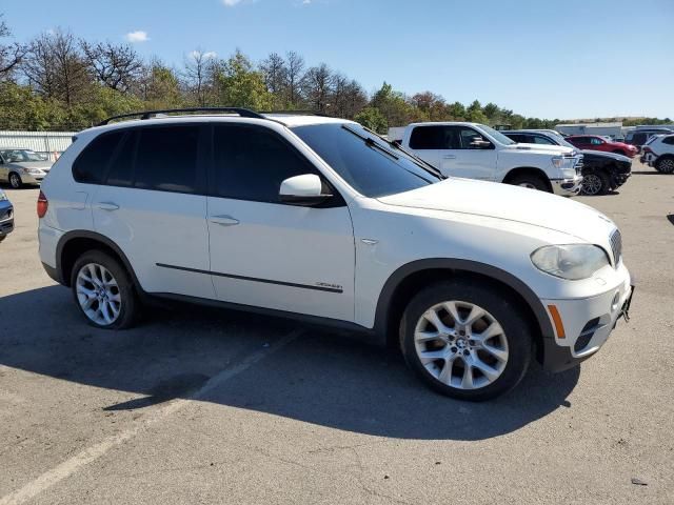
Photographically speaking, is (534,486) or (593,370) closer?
(534,486)

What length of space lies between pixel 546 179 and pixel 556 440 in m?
9.89

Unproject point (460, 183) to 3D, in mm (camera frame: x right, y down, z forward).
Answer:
(1027, -573, 4527)

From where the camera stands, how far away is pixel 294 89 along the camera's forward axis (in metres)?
65.5

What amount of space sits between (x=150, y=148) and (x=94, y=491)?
9.09 feet

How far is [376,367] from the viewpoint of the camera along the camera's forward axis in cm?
400

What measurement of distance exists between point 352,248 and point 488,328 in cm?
99

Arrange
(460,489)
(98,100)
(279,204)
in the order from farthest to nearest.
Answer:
1. (98,100)
2. (279,204)
3. (460,489)

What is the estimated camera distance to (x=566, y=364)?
127 inches

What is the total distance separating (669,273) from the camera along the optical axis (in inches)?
254

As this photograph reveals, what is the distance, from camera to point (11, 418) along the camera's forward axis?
134 inches

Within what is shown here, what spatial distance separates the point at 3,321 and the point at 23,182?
16.0 meters

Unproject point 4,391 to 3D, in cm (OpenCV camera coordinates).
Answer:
(-229, 96, 377)

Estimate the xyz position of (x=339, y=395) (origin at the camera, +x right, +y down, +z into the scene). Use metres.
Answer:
(0.02, 0.94, 3.61)

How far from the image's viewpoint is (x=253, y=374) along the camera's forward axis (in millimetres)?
3938

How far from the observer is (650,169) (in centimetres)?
2705

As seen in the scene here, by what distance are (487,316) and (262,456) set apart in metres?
1.54

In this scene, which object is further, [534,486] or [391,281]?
[391,281]

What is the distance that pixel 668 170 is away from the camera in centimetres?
2420

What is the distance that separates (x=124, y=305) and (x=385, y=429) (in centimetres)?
271

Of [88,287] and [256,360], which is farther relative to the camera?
[88,287]

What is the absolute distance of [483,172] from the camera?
39.9ft

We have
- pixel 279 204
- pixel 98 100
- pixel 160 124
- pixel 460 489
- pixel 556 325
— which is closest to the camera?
pixel 460 489
